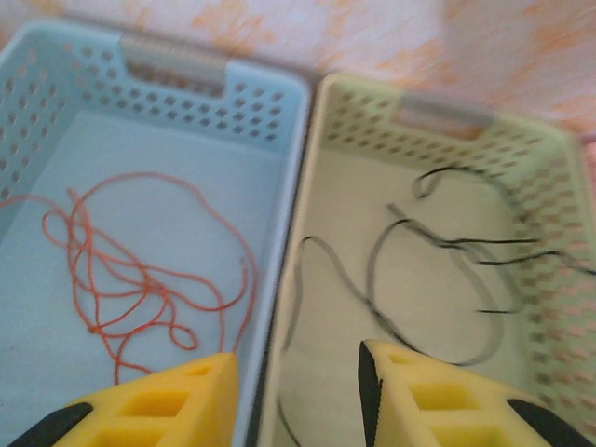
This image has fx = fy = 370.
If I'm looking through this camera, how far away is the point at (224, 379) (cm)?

7.8

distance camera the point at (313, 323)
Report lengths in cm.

27.7

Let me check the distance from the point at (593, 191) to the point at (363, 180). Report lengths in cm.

17.5

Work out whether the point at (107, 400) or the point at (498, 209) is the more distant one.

point at (498, 209)

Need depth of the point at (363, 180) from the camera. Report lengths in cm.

34.0

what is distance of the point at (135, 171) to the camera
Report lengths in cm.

31.0

